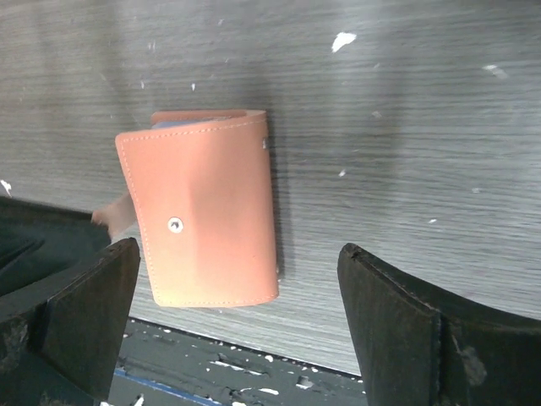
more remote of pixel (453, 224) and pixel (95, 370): pixel (453, 224)
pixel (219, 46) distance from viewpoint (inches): 8
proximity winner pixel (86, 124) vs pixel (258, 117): pixel (258, 117)
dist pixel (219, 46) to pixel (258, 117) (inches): 2
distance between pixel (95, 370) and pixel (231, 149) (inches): 4
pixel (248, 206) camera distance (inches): 8
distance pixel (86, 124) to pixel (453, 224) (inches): 9
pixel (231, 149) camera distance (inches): 7
